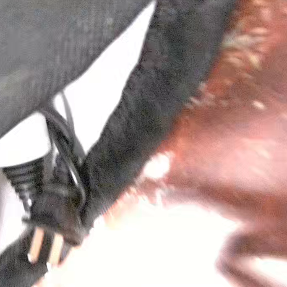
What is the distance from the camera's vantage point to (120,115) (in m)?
0.12

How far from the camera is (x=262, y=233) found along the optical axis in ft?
0.33

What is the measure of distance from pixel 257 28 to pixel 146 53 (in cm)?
3.5

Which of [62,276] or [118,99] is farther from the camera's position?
[62,276]

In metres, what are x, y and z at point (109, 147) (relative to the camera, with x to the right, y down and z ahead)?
(-0.016, 0.002, 0.129)

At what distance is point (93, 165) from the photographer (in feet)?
0.45

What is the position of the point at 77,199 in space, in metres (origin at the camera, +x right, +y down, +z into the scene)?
(-0.034, 0.027, 0.140)

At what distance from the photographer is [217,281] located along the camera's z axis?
11.3 centimetres

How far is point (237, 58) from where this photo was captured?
0.311 feet

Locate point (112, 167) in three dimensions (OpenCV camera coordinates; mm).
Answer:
(-15, 10, 130)

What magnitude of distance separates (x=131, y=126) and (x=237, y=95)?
0.04m

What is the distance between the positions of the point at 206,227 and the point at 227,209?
0.01 meters

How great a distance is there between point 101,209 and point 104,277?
0.132 ft

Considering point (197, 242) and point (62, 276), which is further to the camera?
point (62, 276)

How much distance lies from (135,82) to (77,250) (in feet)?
0.33

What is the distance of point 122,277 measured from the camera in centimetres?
14.3

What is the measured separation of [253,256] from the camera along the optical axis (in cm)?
10.3

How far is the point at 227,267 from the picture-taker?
0.359 feet

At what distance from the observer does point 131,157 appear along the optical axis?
0.12m

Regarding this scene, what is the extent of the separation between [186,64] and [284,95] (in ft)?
0.10
